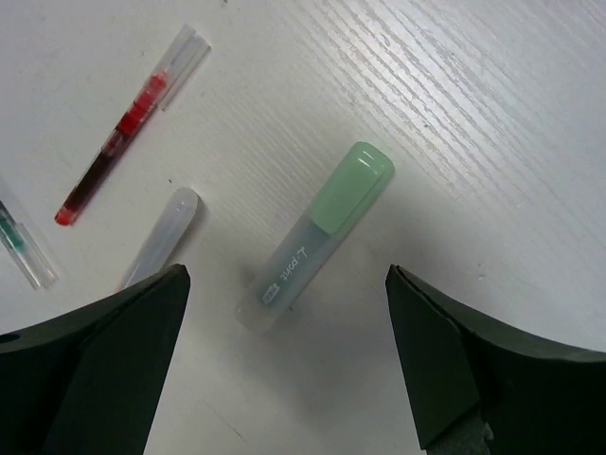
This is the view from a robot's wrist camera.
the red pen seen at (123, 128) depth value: 20.3 cm
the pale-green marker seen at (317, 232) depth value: 18.5 cm
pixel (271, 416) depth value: 23.1 cm
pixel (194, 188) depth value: 21.0 cm
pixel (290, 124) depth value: 19.1 cm
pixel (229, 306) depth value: 22.1 cm
